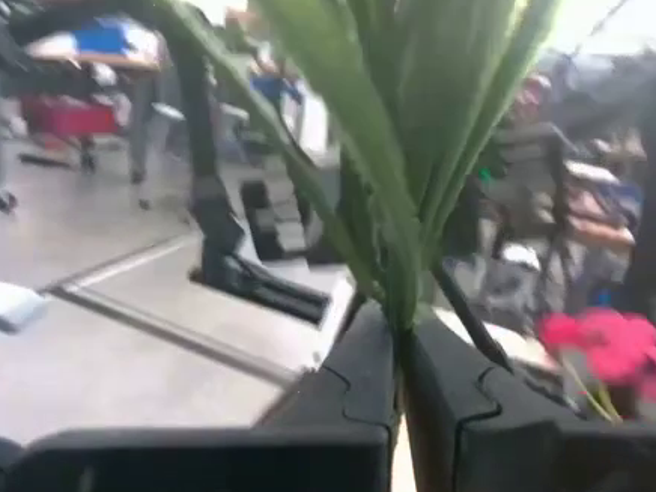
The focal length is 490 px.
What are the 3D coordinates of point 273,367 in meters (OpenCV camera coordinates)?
(-0.220, 0.494, 1.983)

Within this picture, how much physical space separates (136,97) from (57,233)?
4.386 ft

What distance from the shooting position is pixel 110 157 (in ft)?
14.474

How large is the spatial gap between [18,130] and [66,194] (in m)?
0.527

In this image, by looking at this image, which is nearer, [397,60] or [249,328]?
[397,60]

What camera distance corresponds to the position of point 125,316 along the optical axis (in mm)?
2179

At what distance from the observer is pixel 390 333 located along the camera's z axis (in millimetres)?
89

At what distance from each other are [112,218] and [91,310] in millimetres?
1182

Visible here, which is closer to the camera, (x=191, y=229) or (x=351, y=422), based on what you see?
(x=351, y=422)

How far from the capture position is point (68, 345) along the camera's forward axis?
1919mm

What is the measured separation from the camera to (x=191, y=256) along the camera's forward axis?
9.456 feet

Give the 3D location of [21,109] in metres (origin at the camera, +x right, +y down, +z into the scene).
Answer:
(-2.097, -0.939, 3.401)

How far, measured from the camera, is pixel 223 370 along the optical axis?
6.283 ft

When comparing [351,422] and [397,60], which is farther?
[397,60]

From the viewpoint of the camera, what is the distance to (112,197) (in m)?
3.575

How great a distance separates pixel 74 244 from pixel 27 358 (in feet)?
3.556

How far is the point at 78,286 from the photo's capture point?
2350mm

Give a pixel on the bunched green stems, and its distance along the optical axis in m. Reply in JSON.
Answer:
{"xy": [394, 268], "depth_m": 0.097}
